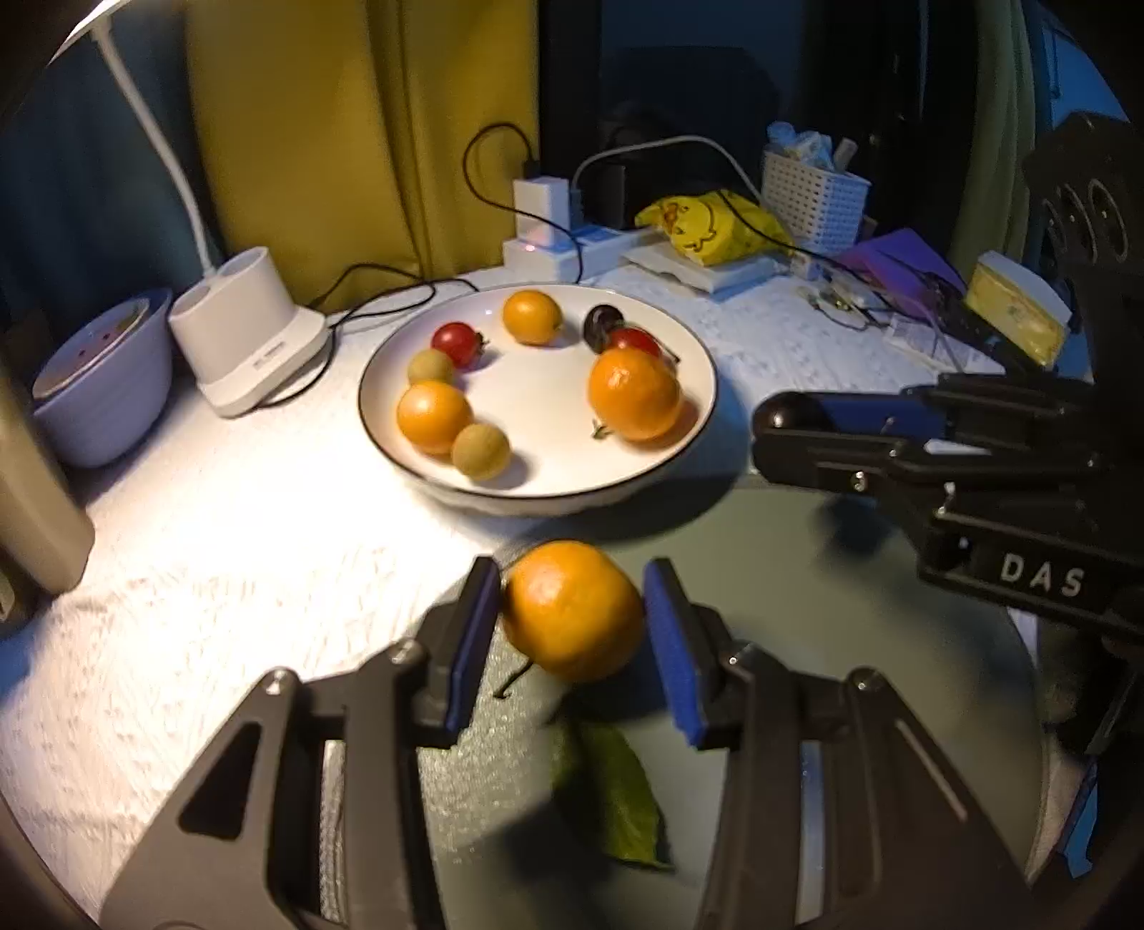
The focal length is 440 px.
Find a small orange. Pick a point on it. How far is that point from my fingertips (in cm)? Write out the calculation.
Where the fingertips would meet: at (568, 577), depth ≈ 13.1 cm
Small orange: at (435, 411), depth ≈ 18.0 cm
Forward = object depth − fingertip depth = 18.0 − 13.1 = 4.9 cm
Right of the fingertips ≈ -5.7 cm
Down from the fingertips ≈ -5.7 cm
Distance = √(forward² + right² + down²) = √(4.9² + (-5.7)² + (-5.7)²) = 9.4 cm
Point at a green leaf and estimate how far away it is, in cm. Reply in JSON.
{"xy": [601, 793], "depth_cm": 10.3}
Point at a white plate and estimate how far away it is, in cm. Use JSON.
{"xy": [522, 388], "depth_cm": 23.2}
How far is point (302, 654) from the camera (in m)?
0.131
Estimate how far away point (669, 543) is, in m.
0.169
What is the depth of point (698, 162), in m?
0.354
